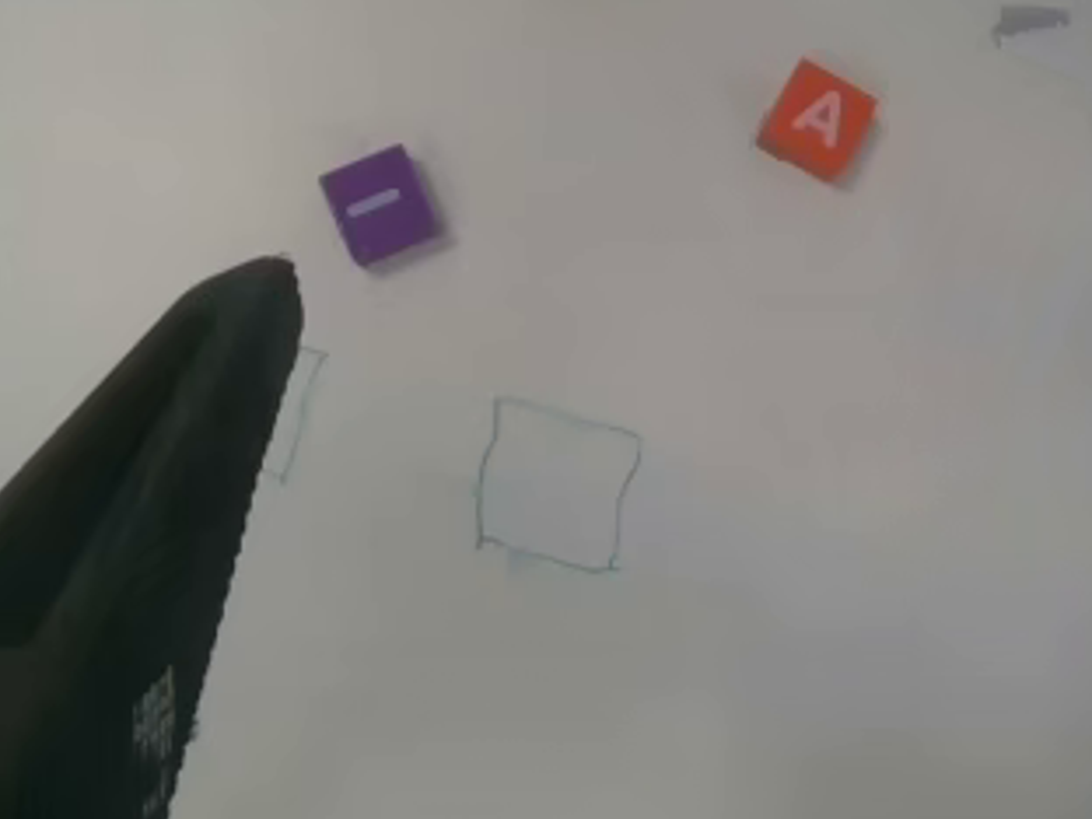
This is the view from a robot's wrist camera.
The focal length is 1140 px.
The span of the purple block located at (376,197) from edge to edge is 2.9 centimeters.
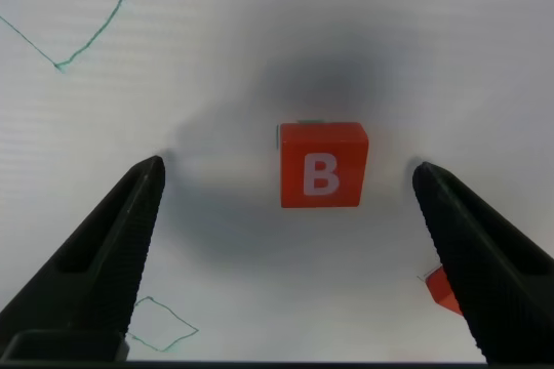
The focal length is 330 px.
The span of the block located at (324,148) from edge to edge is 2.9 centimeters.
